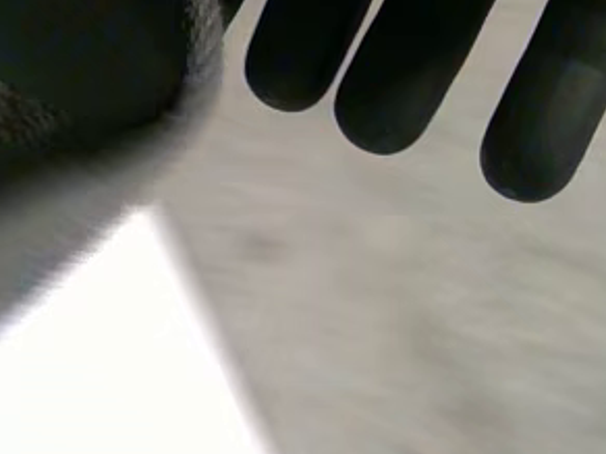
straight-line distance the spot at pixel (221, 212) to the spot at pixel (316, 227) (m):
0.08
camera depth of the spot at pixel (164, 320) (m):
0.61
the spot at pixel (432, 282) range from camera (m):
0.63
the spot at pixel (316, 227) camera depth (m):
0.65
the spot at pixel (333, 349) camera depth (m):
0.65
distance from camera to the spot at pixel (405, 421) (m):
0.64
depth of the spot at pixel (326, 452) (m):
0.65
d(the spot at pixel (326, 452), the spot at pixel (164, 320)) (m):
0.17
